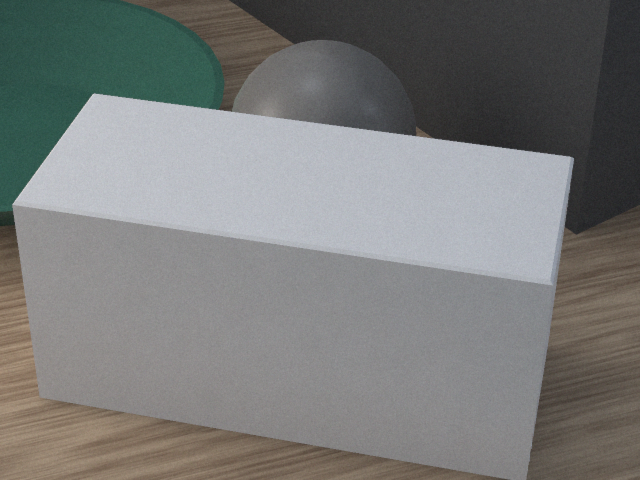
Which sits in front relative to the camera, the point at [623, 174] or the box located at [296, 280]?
The box located at [296, 280]
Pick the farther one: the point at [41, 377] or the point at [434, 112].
The point at [434, 112]
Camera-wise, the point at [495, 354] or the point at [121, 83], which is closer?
The point at [495, 354]
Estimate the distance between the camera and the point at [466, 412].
~33.9 cm
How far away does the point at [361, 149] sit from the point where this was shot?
~35.4 cm
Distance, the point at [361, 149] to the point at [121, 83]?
~16.1 cm
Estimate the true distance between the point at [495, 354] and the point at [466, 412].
~2.0 cm
